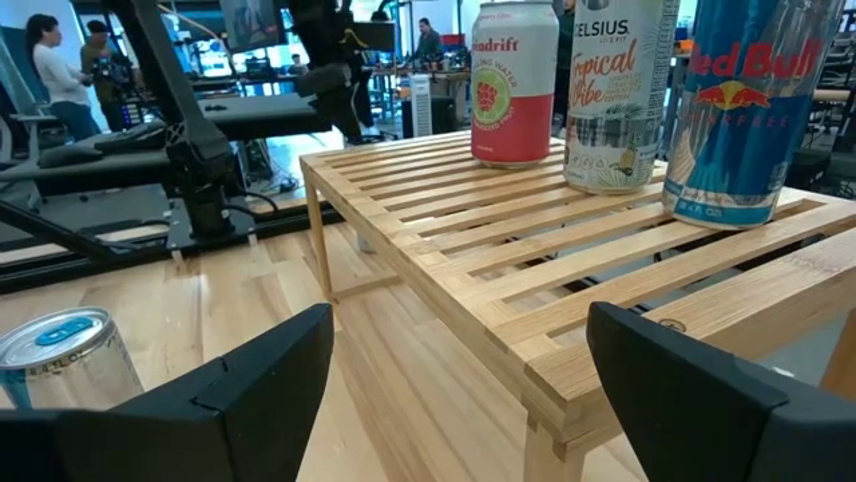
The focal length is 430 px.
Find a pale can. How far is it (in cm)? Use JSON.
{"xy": [622, 28], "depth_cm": 23.7}
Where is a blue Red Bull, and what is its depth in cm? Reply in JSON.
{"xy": [763, 38], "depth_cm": 18.3}
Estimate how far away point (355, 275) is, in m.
0.560
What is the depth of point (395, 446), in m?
0.313
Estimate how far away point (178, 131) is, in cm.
60.1
